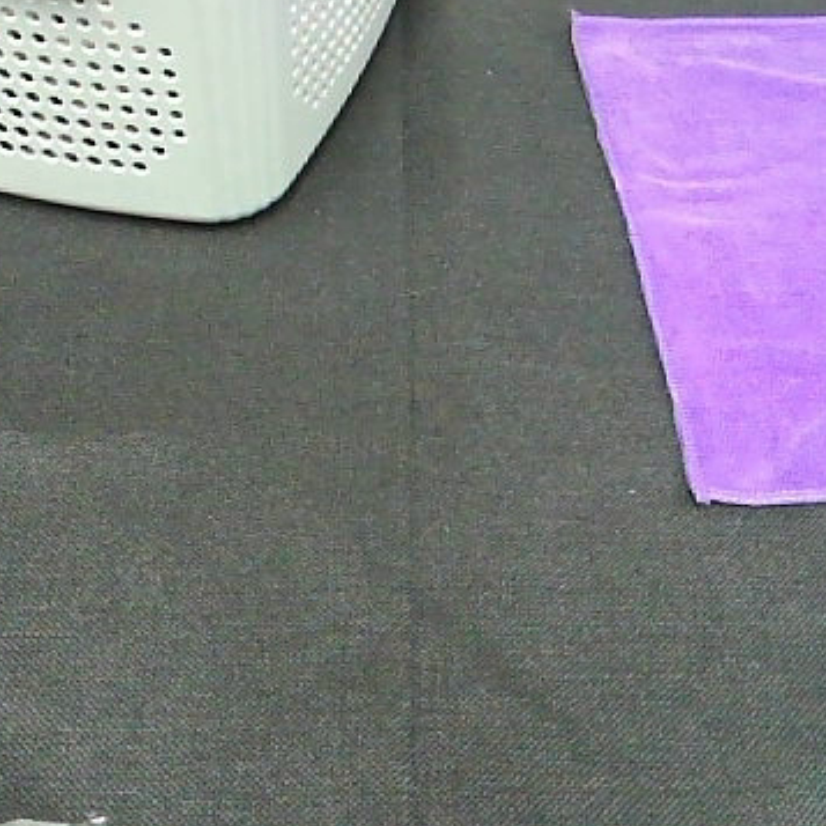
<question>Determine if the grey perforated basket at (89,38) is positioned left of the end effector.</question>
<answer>yes</answer>
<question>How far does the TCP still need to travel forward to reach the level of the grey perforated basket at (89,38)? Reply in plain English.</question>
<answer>The approach depth from the fingertips to the grey perforated basket at (89,38) is about 37.7 cm.</answer>
